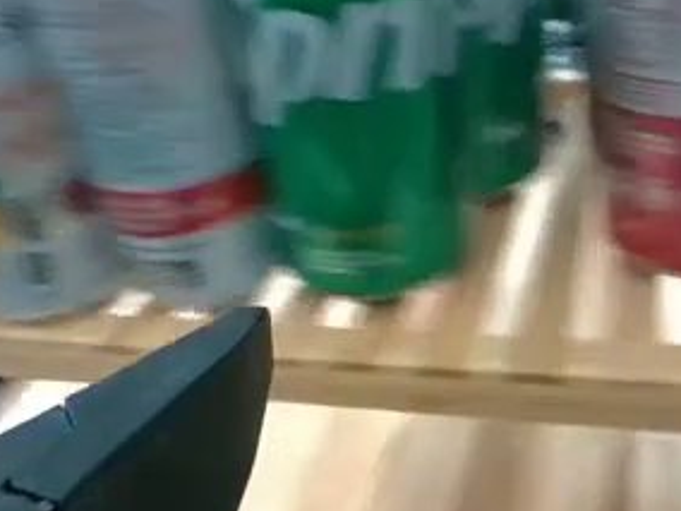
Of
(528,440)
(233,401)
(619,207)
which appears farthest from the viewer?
(528,440)

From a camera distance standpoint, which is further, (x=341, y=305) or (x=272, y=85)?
(x=341, y=305)

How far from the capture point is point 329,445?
1.484 feet

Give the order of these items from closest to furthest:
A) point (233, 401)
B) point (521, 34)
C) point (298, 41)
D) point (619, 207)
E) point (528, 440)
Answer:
point (233, 401) < point (298, 41) < point (619, 207) < point (521, 34) < point (528, 440)

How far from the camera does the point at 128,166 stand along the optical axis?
0.807ft

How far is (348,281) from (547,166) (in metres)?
0.121

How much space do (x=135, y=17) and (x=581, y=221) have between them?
16.5cm

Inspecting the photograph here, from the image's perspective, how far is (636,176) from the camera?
0.221 metres

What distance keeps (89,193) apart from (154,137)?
47mm

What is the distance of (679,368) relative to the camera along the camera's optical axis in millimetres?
204

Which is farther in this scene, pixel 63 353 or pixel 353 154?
pixel 63 353

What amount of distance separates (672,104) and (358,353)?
0.383 ft

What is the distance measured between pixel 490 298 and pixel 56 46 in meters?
0.150

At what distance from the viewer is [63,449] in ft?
0.230

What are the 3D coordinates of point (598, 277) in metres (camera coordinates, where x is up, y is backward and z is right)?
(-0.007, -0.248, 0.085)

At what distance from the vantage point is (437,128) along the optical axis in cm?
22.6

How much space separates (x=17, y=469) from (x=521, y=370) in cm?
16.9

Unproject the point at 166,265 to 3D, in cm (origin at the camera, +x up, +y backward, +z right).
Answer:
(-0.3, -26.3, -5.5)

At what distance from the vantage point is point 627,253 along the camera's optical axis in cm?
24.2

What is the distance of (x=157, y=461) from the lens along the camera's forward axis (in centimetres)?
7.7

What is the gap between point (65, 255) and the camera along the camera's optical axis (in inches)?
10.83

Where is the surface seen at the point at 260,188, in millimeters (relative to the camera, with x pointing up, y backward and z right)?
(22, -259, -25)

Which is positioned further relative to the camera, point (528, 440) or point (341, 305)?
point (528, 440)
